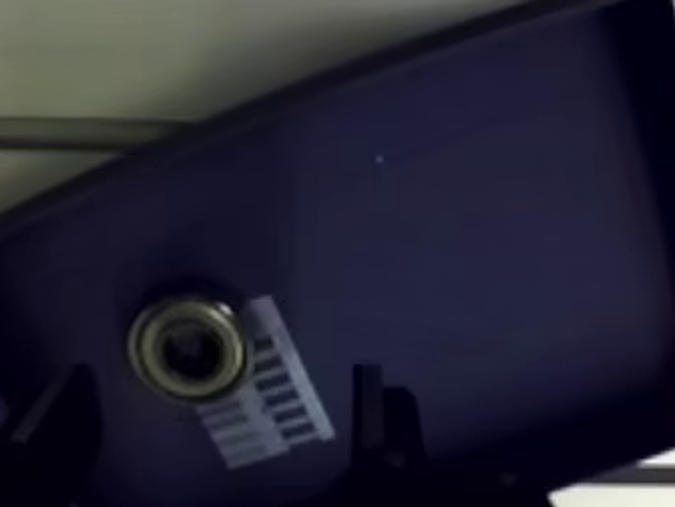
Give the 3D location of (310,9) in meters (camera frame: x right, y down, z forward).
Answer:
(-0.007, -0.061, 0.185)

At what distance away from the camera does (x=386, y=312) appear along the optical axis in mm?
210

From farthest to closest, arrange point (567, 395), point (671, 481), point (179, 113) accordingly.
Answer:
point (671, 481)
point (567, 395)
point (179, 113)

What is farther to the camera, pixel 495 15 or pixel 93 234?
pixel 93 234

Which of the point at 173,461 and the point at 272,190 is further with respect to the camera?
the point at 173,461

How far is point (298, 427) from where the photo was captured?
0.734ft

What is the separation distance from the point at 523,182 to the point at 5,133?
143 millimetres

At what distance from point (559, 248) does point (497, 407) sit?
0.170 ft

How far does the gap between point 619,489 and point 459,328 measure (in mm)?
92

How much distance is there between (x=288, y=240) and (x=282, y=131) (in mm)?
29

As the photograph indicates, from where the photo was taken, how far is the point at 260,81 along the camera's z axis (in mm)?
191

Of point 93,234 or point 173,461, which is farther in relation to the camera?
point 173,461

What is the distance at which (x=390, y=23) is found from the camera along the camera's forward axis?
18.6cm

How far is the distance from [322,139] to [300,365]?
0.211ft

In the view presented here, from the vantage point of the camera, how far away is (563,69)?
0.185 m

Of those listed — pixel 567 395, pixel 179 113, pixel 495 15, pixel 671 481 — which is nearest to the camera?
pixel 495 15

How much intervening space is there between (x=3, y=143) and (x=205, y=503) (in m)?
0.127

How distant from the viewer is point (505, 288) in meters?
0.207

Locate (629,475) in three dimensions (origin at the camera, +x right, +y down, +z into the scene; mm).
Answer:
(101, 76, 245)

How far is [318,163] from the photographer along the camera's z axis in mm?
195

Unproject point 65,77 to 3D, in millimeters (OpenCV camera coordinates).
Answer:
(-71, -47, 190)

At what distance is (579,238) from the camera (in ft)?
0.662

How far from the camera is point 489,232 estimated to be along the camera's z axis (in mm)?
202
